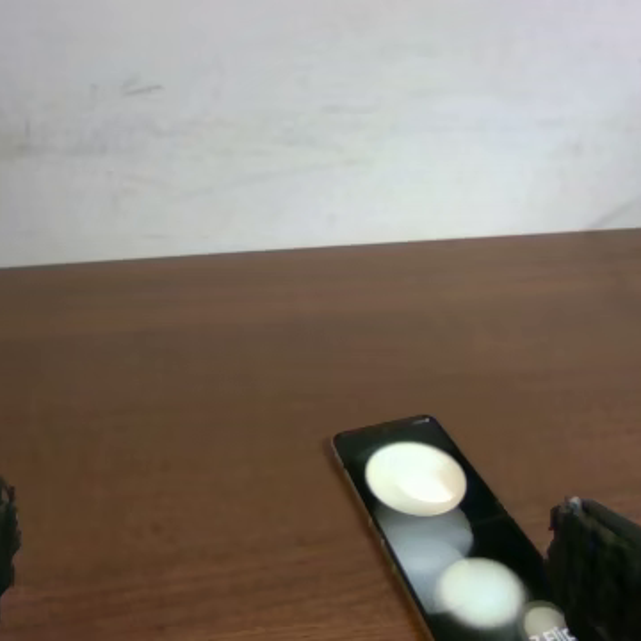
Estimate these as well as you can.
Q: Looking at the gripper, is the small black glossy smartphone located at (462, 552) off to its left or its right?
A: right
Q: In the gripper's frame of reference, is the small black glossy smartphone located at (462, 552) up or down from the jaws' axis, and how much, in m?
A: 0.157 down
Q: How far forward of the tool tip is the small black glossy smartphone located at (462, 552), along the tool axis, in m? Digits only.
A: 0.136
